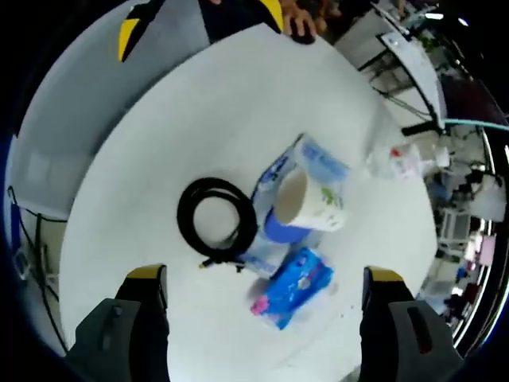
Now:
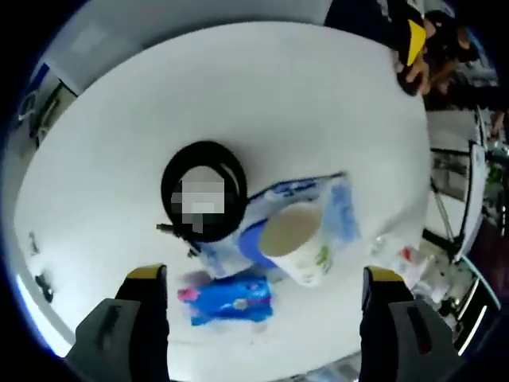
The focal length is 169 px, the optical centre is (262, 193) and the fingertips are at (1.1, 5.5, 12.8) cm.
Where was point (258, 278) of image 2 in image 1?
[300, 250]
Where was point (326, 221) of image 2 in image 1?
[315, 176]
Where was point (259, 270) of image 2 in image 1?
[297, 246]
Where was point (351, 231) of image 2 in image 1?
[339, 169]
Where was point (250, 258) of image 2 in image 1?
[285, 241]
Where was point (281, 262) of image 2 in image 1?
[302, 221]
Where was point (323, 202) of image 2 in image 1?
[302, 165]
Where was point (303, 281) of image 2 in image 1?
[330, 225]
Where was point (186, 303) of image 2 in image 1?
[263, 314]
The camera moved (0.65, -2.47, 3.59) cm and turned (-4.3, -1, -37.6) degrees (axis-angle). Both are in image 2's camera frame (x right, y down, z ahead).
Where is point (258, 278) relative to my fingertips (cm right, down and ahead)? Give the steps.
Match in image 1: (300, 250)
Lens distortion: too large to triangulate
Depth by eye ≈ 19.7 cm
Right of the camera ≈ -0.5 cm
Down from the camera ≈ 10.8 cm
Offset = (right, down, depth) − fingertips = (-0.5, 10.8, 19.7) − (1.1, 5.5, 12.8) = (-1.6, 5.3, 6.9) cm
Between the fingers? no
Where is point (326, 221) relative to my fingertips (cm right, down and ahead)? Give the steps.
Match in image 1: (315, 176)
Lens distortion: too large to triangulate
Depth by eye ≈ 21.7 cm
Right of the camera ≈ 8.7 cm
Down from the camera ≈ 3.8 cm
Offset = (right, down, depth) − fingertips = (8.7, 3.8, 21.7) − (1.1, 5.5, 12.8) = (7.6, -1.7, 8.9) cm
Between the fingers? no
